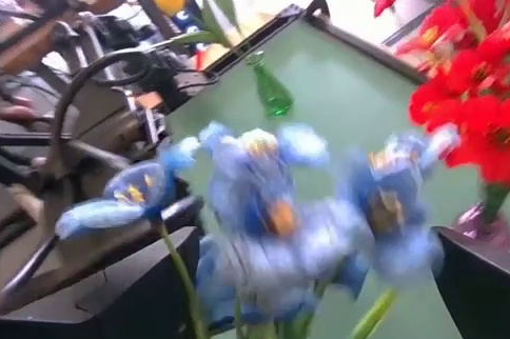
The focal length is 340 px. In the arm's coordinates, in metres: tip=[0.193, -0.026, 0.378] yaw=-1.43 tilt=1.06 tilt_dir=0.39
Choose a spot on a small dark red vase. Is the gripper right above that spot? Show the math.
Small dark red vase: at (493, 233)
Going straight down, the gripper lands: below the image
Gap right in the image ~ 0.101 m
Gap up in the image ~ 0.122 m
Image right, in the arm's axes = (cos(yaw), sin(yaw)) = (cos(-1.43), sin(-1.43)) = (0.140, -0.990)
Image up, in the arm's axes = (-sin(yaw), cos(yaw)) = (0.990, 0.140)
Move = gap right * image right + gap up * image up = 0.101 * (0.140, -0.990) + 0.122 * (0.990, 0.140) = (0.135, -0.083) m
Goal = tip + move = (0.193, -0.026) + (0.135, -0.083) = (0.328, -0.109) m
Distance to move = sqrt(0.135**2 + (-0.083)**2) = 0.158 m
Lined up (within 0.02 m)? 0.158 >= 0.02, so no
